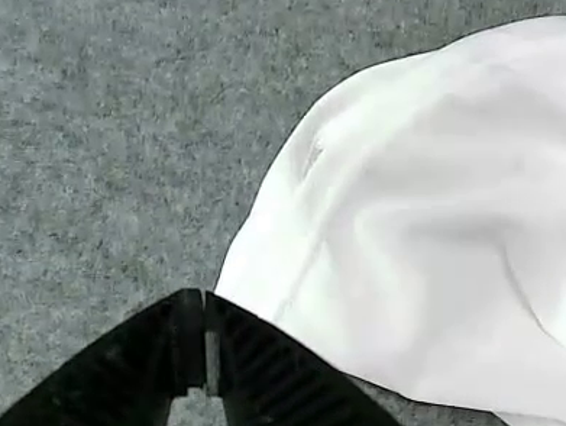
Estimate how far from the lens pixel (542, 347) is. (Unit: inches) 9.1in
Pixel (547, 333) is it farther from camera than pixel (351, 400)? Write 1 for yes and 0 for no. 1
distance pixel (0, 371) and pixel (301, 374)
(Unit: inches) 6.3in
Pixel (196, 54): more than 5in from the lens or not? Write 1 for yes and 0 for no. 1
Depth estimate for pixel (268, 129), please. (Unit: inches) 9.6in
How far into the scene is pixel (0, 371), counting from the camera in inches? 8.8in
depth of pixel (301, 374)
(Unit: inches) 4.2in
